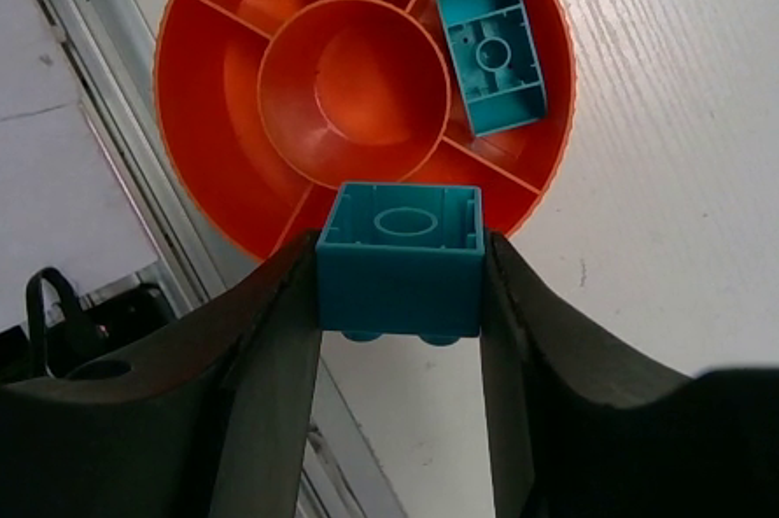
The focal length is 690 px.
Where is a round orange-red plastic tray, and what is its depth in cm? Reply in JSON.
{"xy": [314, 100], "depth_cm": 30.3}
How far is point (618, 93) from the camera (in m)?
0.333
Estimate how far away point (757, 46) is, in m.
0.327
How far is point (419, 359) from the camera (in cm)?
35.8
